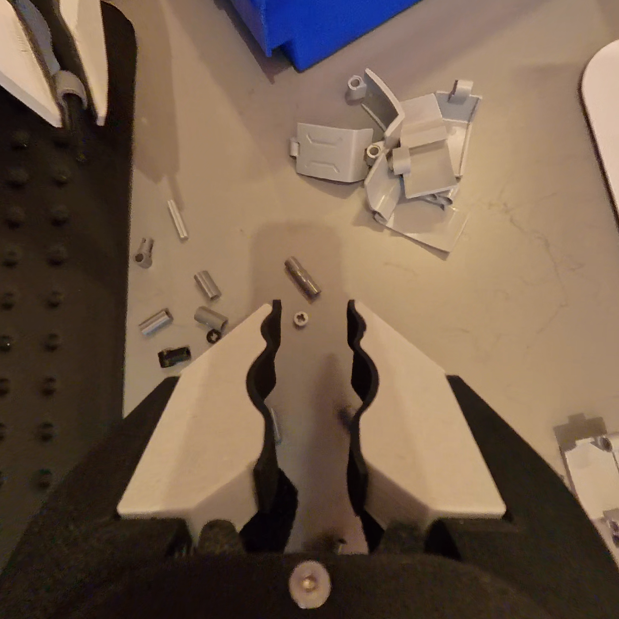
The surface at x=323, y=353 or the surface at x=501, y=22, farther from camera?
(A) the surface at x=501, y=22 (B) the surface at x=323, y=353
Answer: A
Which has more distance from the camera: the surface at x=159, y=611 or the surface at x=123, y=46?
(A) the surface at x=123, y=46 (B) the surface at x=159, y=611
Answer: A
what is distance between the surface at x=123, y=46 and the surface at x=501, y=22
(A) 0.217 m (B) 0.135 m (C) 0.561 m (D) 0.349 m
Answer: A
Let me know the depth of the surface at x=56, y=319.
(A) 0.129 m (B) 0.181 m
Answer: B
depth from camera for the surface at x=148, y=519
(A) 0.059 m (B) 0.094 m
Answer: A
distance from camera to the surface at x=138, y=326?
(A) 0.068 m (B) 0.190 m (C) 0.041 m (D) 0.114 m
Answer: B
